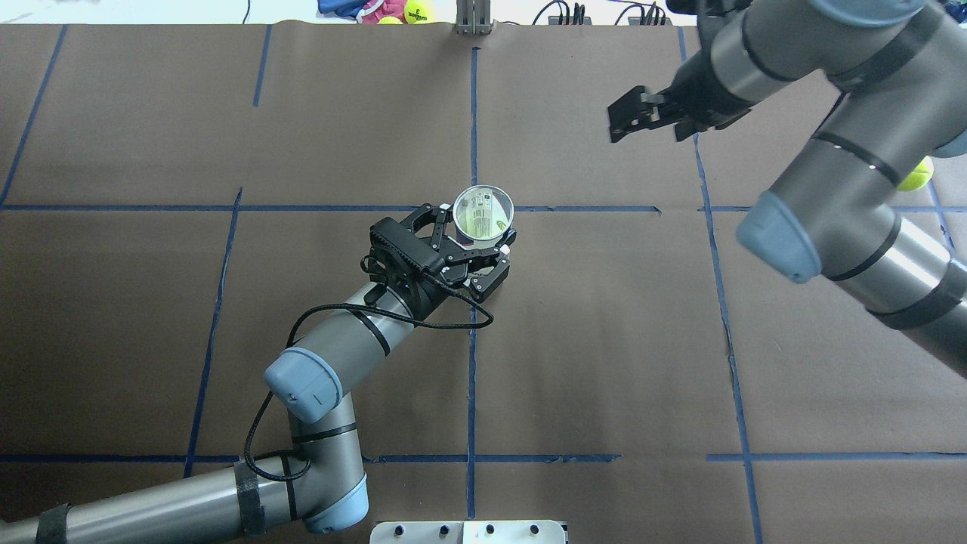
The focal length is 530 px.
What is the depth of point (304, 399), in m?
0.512
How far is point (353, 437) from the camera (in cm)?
62.7
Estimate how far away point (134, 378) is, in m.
0.789
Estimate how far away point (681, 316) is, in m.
0.832
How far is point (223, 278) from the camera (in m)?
0.850
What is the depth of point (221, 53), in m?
1.012
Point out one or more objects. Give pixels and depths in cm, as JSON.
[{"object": "aluminium frame post", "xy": [473, 18], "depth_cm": 99.2}, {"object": "spare tennis ball on desk", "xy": [415, 11], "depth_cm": 112.3}]
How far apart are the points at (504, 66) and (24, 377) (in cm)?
93.3
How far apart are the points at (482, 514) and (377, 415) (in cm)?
20.4
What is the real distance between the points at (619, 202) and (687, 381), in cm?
31.1
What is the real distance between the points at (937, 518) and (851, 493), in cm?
11.9
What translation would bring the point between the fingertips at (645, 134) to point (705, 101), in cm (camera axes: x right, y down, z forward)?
1.2, 0.9, -15.4
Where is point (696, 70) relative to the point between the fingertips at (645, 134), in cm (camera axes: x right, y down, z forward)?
0.1, -2.0, -15.7
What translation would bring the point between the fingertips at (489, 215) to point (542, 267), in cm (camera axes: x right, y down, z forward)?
8.8, 6.7, 17.0
